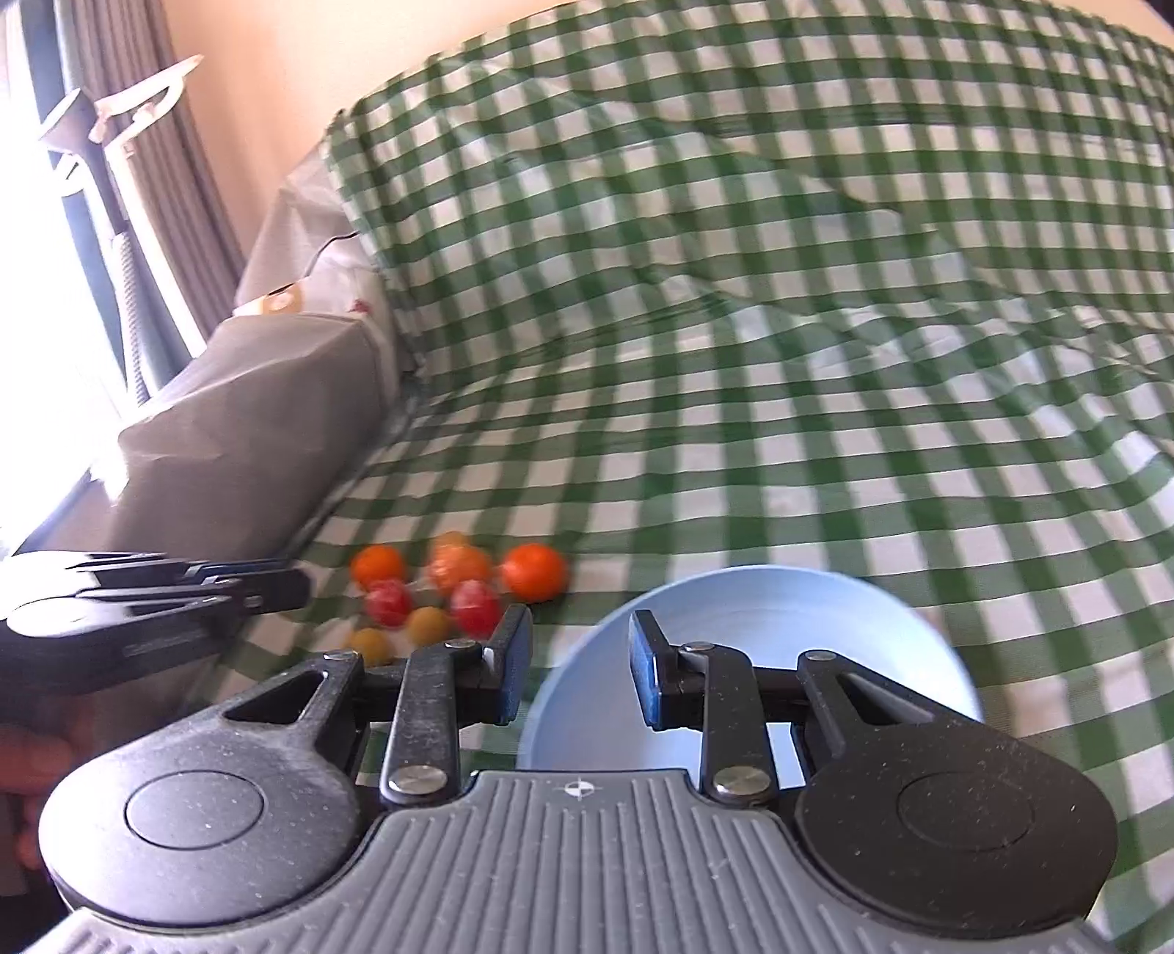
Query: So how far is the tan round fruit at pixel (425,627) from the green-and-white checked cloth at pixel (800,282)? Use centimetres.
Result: 46.9 cm.
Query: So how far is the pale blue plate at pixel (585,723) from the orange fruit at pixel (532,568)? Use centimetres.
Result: 10.9 cm.
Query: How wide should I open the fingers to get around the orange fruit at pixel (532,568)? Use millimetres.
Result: 41 mm.
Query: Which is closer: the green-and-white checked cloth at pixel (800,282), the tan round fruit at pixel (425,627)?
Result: The tan round fruit.
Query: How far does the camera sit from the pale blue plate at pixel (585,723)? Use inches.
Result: 9.6 in.
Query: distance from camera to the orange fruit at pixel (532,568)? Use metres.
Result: 0.327 m.
